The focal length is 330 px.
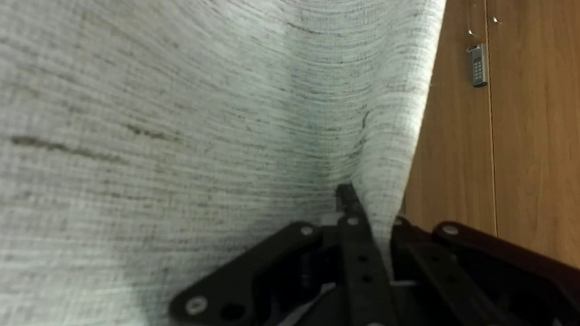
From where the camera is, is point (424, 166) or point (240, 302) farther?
point (424, 166)

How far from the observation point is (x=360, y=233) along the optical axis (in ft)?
0.39

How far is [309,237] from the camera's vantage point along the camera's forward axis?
0.12 m

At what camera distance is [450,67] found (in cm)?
114.9

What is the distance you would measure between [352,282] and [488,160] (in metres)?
1.11

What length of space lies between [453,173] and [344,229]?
113.6 centimetres

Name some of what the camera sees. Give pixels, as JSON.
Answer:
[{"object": "curtain", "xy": [181, 149]}]

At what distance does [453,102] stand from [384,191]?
3.764 feet

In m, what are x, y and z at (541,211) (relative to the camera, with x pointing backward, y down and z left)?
(-0.873, 0.128, -0.659)

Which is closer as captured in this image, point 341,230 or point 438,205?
point 341,230

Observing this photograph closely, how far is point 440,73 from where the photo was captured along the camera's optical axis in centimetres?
118.6

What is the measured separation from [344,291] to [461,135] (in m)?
1.17

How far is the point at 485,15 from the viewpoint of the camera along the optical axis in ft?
3.44

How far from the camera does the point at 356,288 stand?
0.08 meters

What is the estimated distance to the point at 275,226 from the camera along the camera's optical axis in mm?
151

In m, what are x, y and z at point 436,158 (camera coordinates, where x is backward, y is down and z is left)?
(-1.187, -0.015, -0.521)

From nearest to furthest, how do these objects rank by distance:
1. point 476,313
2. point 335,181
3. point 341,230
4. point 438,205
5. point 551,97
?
point 476,313 < point 341,230 < point 335,181 < point 551,97 < point 438,205

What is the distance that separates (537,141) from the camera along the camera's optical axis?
89.7 centimetres
